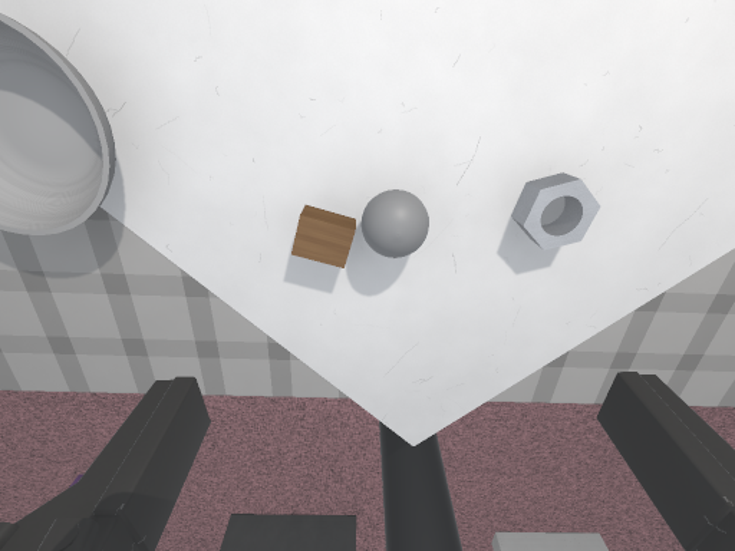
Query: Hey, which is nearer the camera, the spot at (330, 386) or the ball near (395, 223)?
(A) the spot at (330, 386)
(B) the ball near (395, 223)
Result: B
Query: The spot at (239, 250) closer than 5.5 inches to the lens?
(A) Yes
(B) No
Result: B
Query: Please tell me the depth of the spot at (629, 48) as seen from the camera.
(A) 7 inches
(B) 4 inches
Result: A
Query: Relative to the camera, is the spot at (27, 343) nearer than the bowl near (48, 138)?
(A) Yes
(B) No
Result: B
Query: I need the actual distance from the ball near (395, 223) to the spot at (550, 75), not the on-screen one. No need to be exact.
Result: 5 inches
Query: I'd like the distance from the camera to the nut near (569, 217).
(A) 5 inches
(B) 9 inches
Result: B
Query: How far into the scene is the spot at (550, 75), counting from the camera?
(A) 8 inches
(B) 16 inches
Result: A
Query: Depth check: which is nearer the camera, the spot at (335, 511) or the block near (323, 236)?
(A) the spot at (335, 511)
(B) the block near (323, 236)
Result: B
